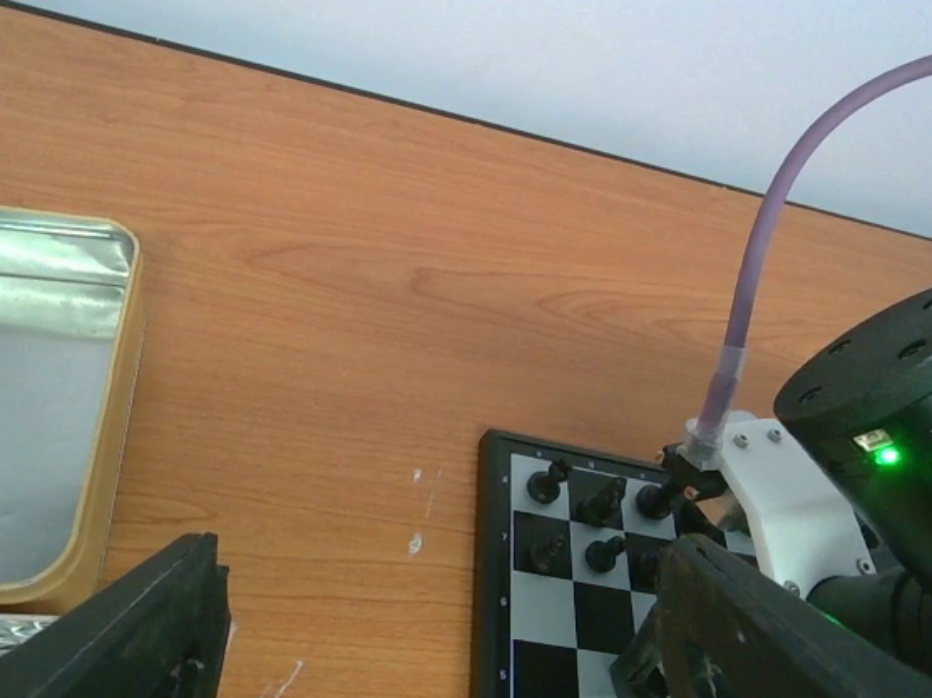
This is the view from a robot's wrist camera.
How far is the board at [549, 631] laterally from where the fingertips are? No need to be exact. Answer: Right: 50 mm
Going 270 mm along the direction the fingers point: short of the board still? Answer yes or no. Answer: No
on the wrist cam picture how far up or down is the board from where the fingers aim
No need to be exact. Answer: Down: 179 mm
